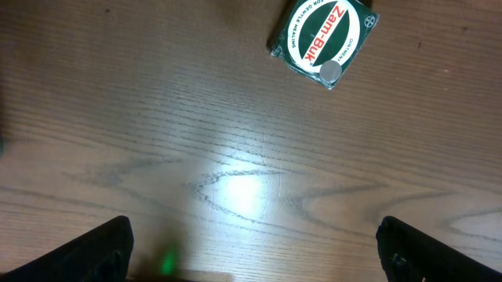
What forward advance puts the fingertips level with the green Zam-Buk tin at pixel <328, 26>?

around 135 mm

Shift needed to aim at the green Zam-Buk tin at pixel <328, 26>, excluding any forward motion?

right by 56 mm, up by 66 mm

